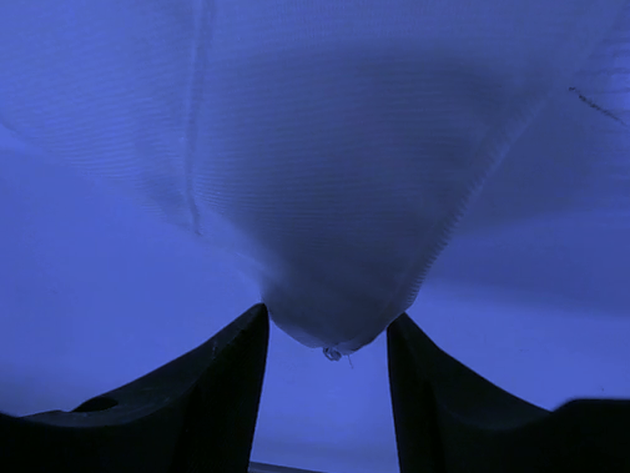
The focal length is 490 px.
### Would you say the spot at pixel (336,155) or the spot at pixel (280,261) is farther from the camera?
the spot at pixel (280,261)

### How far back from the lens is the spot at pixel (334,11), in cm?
11.6 cm

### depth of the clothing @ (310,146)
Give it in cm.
13.9 cm

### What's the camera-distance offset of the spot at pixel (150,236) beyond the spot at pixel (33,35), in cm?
5.1 cm

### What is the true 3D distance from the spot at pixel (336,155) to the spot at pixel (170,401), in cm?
8.4 cm

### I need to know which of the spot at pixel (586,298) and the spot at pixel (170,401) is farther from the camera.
the spot at pixel (586,298)

